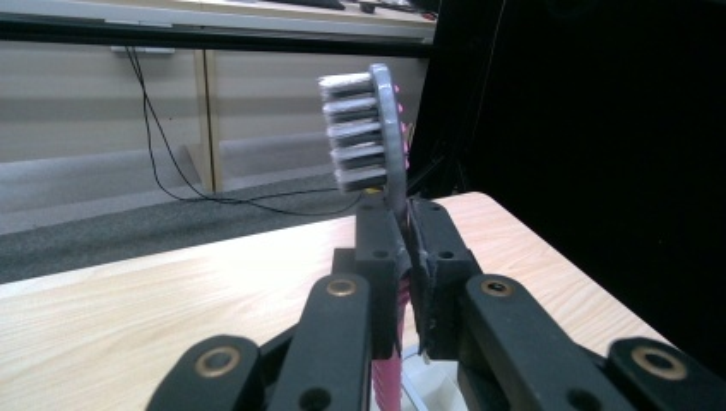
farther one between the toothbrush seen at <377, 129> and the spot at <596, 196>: spot at <596, 196>
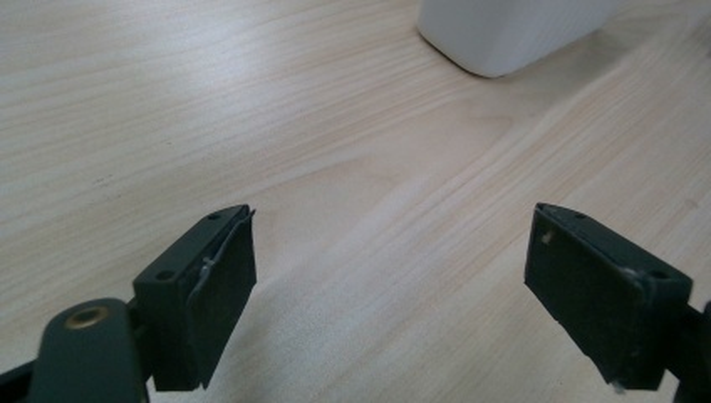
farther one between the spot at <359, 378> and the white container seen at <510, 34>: white container seen at <510, 34>
